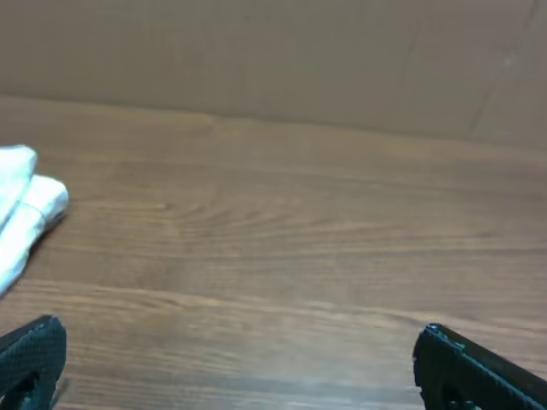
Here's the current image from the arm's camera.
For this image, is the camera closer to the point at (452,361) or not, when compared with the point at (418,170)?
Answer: yes
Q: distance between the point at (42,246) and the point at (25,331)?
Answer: approx 29 cm
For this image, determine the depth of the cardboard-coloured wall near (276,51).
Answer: I'd say 55 cm.
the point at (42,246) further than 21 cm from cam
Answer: yes
